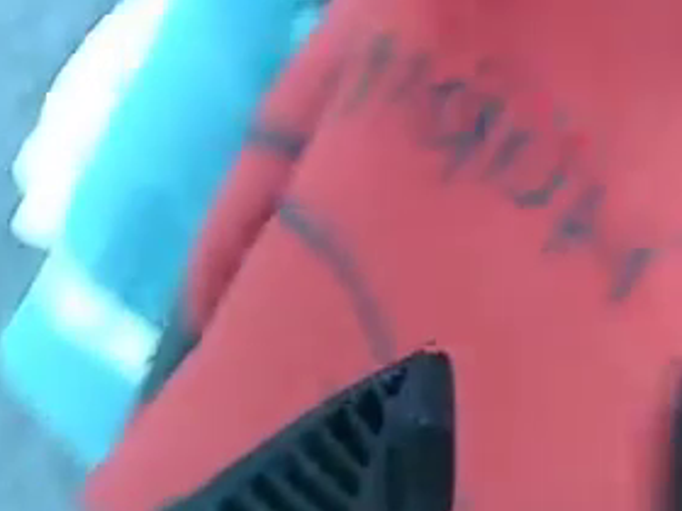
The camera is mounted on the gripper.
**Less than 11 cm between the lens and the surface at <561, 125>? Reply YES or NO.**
NO

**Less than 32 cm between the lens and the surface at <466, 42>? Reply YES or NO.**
YES

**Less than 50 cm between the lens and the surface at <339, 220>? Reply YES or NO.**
YES

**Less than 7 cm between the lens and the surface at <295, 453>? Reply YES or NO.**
NO

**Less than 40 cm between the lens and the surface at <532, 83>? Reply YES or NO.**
YES

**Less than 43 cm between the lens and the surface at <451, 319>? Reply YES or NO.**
YES

